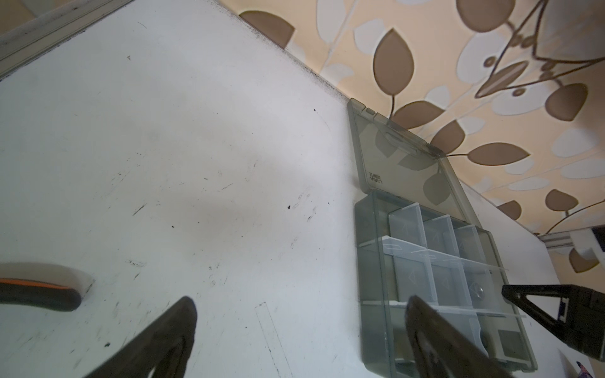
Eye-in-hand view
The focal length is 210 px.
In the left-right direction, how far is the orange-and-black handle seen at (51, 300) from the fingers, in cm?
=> 17 cm to the left
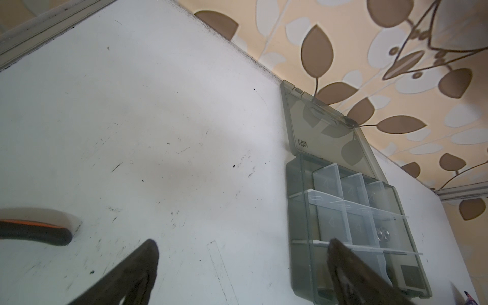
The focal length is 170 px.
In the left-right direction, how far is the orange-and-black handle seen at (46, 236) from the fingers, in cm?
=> 17 cm to the left
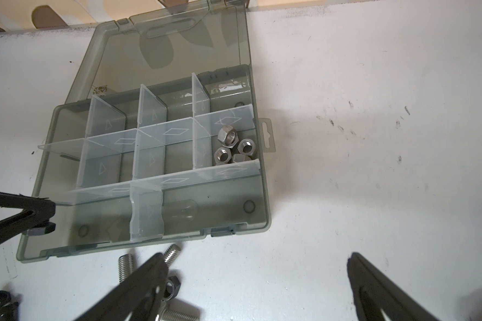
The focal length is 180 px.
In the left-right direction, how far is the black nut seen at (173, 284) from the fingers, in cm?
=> 10 cm to the left
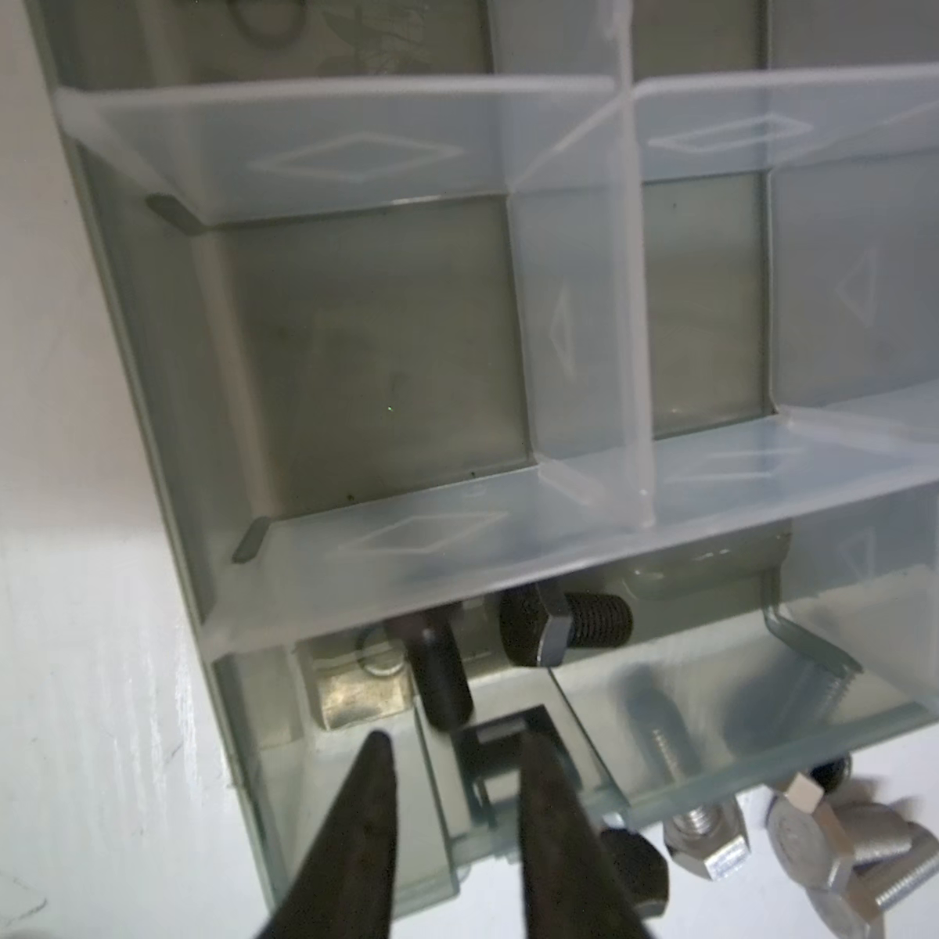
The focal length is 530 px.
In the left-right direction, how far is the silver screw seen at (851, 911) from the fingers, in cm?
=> 13 cm to the right
